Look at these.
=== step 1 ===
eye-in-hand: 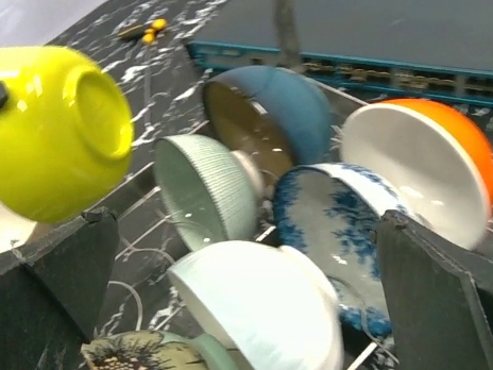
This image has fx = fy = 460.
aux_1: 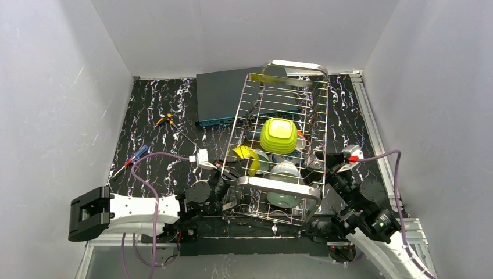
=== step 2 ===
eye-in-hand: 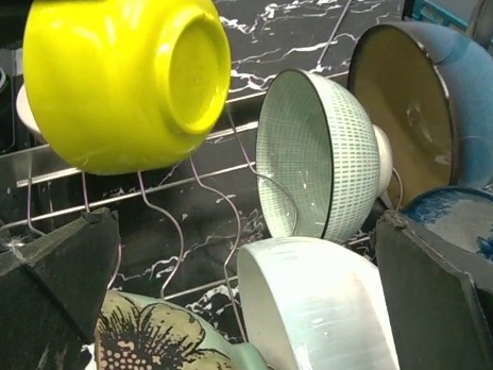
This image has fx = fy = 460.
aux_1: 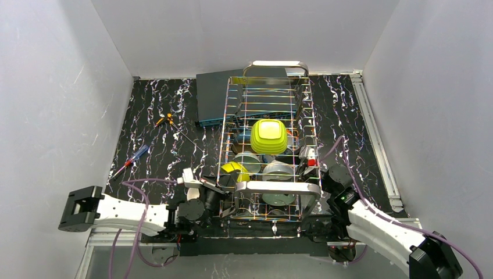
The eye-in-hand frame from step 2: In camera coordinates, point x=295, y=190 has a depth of 309 millimeters.
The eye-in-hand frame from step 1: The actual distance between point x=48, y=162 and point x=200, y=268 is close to 99 millimeters.
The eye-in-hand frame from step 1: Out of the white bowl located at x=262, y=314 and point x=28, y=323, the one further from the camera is the white bowl located at x=262, y=314.
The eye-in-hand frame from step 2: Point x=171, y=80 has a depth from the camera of 197 millimeters.
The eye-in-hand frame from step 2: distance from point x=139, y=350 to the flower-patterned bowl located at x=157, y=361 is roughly 7 millimeters
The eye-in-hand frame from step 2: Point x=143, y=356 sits 159 millimeters from the camera.
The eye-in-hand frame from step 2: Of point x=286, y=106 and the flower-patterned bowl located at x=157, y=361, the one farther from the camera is point x=286, y=106.
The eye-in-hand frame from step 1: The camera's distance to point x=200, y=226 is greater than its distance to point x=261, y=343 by 142 millimeters.
